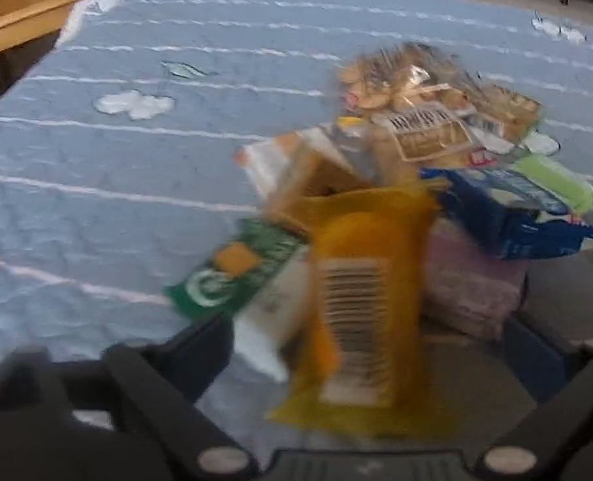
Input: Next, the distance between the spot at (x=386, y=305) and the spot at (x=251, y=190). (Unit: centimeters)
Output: roughly 13.8 centimeters
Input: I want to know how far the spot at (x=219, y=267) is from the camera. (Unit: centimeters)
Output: roughly 20.7 centimeters
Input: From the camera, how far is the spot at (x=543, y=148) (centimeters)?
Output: roughly 30.6 centimeters
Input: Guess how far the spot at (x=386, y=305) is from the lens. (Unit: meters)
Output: roughly 0.162 meters
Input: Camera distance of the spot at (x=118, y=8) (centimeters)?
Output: roughly 51.9 centimeters
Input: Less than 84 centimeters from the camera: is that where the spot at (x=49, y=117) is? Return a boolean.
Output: true
